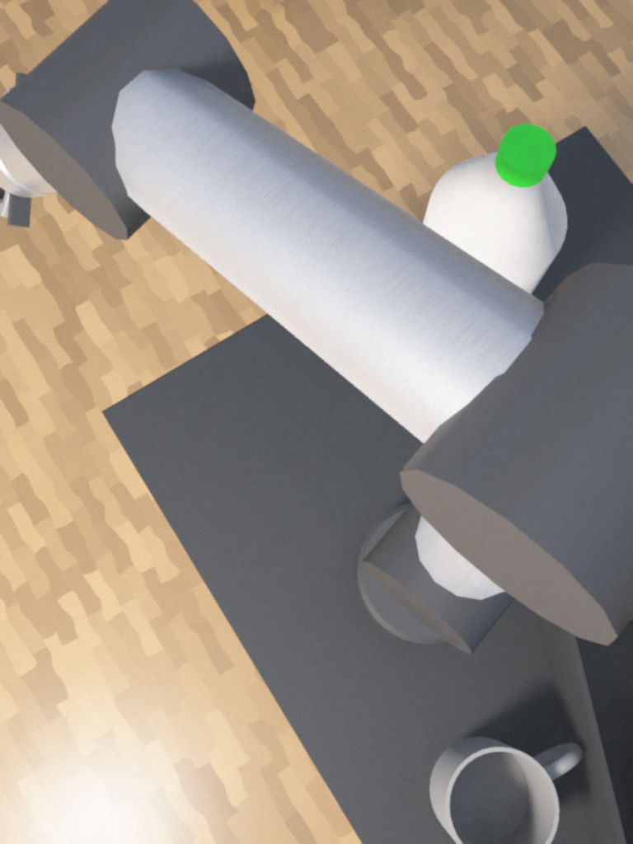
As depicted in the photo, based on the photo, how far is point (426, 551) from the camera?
47.6 cm

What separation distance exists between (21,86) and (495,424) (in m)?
0.276

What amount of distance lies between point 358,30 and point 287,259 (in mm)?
1417

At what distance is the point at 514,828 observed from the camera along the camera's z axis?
680 mm

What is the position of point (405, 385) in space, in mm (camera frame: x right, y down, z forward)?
(31, -13, 303)

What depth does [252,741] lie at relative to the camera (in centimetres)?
128.7

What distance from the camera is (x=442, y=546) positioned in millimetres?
428

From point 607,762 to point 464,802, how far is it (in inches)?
4.63

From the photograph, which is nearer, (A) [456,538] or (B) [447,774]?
(A) [456,538]

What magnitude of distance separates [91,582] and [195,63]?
3.476ft

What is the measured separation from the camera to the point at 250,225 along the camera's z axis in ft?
1.128

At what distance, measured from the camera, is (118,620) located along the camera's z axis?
52.24 inches

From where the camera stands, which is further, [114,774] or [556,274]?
[114,774]

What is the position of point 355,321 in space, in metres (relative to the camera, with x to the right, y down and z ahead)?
(0.014, -0.036, 0.313)

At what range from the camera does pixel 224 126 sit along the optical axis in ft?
1.203

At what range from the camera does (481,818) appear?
26.81 inches

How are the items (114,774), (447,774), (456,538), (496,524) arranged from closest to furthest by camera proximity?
(496,524) → (456,538) → (447,774) → (114,774)

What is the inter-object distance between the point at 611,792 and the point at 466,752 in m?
0.102

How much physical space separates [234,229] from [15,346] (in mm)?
1175

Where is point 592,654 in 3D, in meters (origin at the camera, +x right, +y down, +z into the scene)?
(0.223, 0.188, 0.714)

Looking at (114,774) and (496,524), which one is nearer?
(496,524)

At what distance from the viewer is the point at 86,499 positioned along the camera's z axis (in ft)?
4.500

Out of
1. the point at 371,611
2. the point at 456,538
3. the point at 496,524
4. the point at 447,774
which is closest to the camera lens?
the point at 496,524
